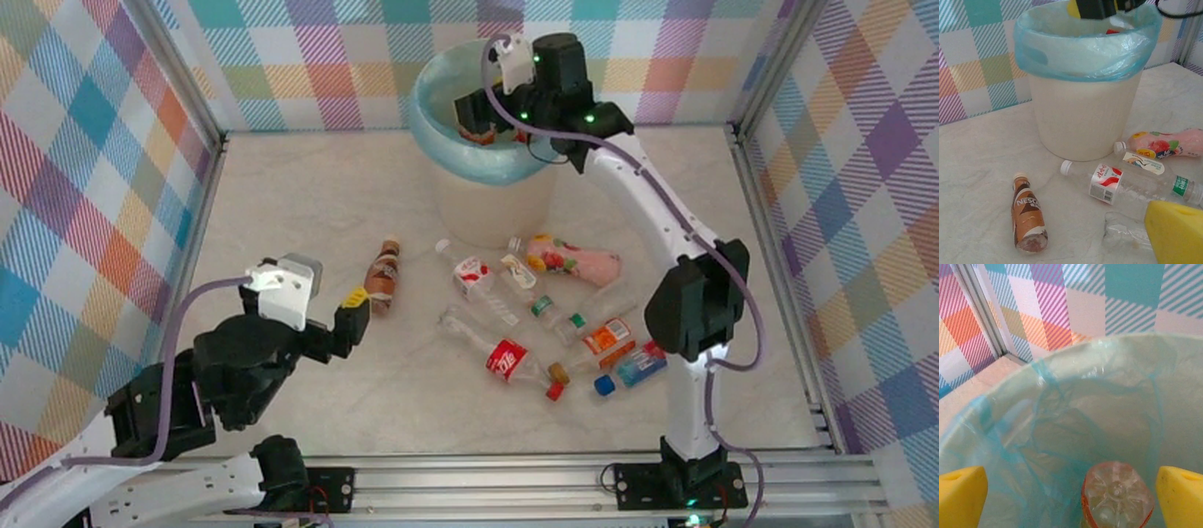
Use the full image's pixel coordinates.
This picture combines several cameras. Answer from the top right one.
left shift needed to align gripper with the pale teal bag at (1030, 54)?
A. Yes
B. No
A. Yes

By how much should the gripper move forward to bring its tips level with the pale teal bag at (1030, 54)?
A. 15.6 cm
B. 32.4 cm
B. 32.4 cm

